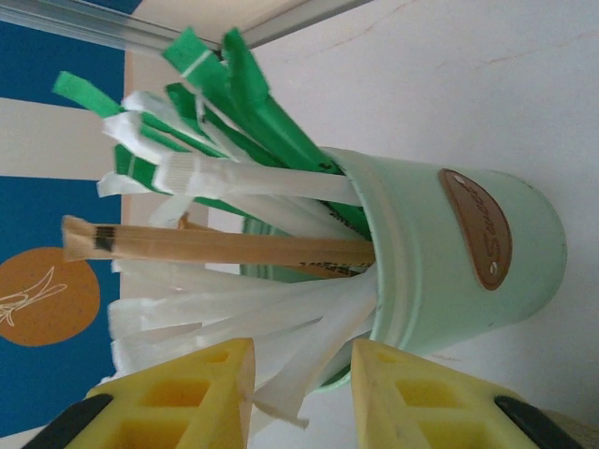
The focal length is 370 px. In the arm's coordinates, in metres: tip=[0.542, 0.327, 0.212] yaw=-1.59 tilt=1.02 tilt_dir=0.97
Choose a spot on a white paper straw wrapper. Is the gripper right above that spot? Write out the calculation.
White paper straw wrapper: at (299, 369)
Going straight down, the gripper lands at: (572, 289)
Gap right in the image ≈ -0.009 m
Gap up in the image ≈ -0.007 m
Image right, in the arm's axes = (cos(yaw), sin(yaw)) = (cos(-1.59), sin(-1.59)) = (-0.019, -1.000)
Image up, in the arm's axes = (-sin(yaw), cos(yaw)) = (1.000, -0.019)
Move = gap right * image right + gap up * image up = -0.009 * (-0.019, -1.000) + (-0.007) * (1.000, -0.019) = (-0.007, 0.009) m
Target = tip + move = (0.542, 0.327) + (-0.007, 0.009) = (0.535, 0.336) m
Distance to move = sqrt((-0.007)^2 + 0.009^2) = 0.011 m
Lined up (within 0.02 m)? 0.011 < 0.02, so yes
